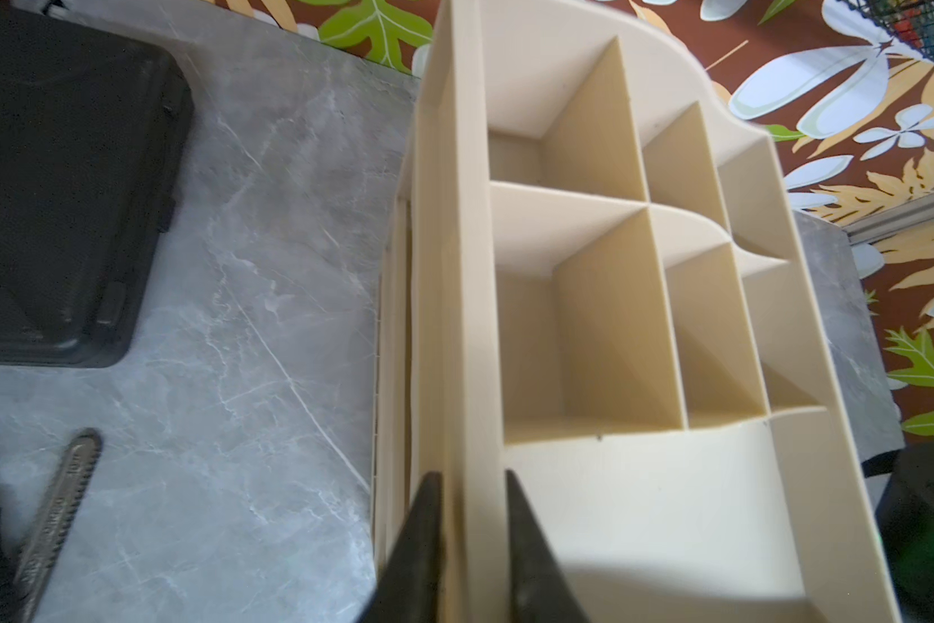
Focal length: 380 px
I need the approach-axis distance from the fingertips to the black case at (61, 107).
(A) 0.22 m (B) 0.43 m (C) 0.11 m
(A)
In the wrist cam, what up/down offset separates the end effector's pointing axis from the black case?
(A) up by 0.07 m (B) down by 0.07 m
(A)
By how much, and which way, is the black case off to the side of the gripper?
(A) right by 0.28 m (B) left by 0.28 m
(B)
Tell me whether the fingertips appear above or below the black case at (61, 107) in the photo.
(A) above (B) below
(B)
